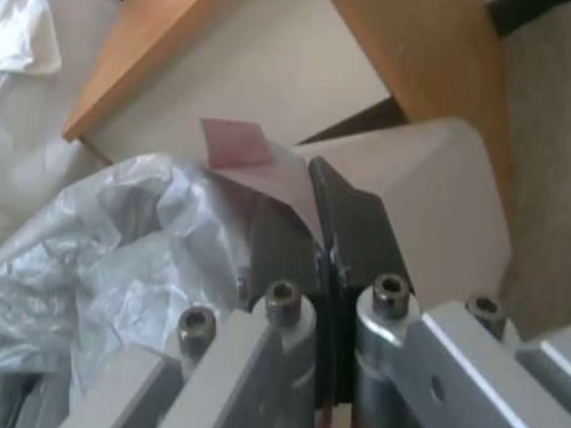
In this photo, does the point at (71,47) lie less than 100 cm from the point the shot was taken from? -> yep
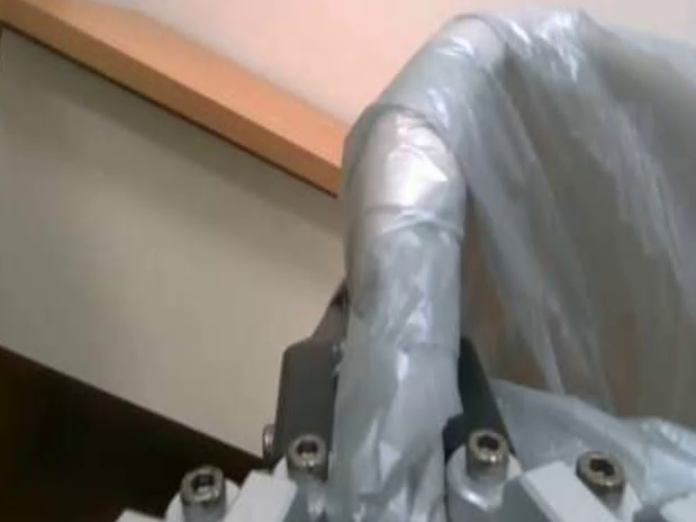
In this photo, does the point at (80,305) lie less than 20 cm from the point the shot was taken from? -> nope
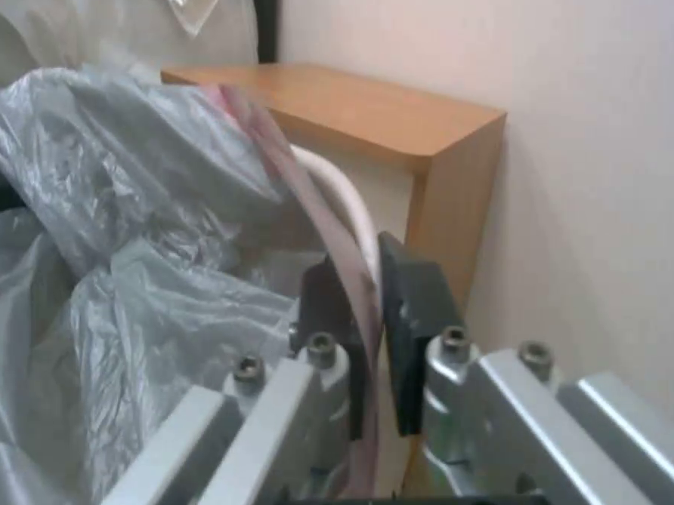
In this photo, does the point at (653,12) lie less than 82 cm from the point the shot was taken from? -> yep
